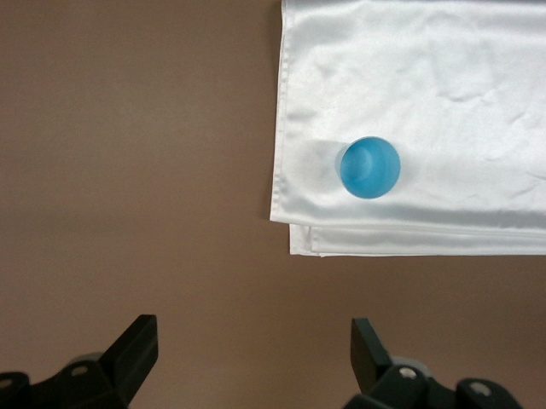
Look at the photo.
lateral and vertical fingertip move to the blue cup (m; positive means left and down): (-0.147, -0.101)
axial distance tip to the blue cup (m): 0.324
